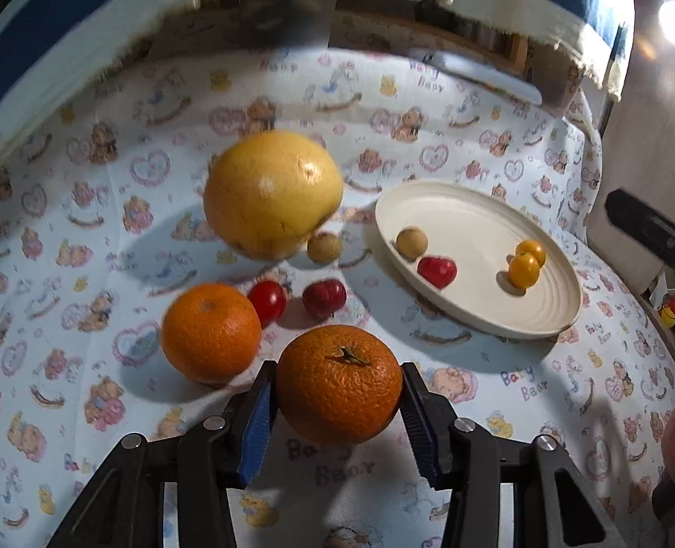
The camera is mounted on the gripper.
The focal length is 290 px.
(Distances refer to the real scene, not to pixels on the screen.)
* **Euclidean distance the spot at pixel column 242, row 241 to the spot at pixel column 521, row 206:** 35.1 cm
* **depth to the brown ball at column 324, row 247:** 19.9 cm
* **small red fruit position in the image:** column 323, row 299
* **the spot at pixel column 315, row 478 vs the big yellow citrus farther:** the big yellow citrus
* **camera range to the spot at pixel column 342, row 60:** 18.3 cm
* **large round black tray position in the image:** not in this picture
